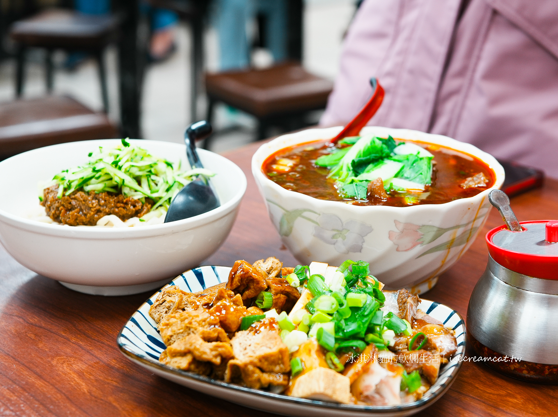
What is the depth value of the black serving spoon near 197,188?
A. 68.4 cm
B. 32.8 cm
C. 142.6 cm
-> A
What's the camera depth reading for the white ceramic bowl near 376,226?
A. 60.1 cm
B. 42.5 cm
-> A
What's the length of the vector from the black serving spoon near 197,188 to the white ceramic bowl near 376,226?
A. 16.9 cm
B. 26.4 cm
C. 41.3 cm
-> A
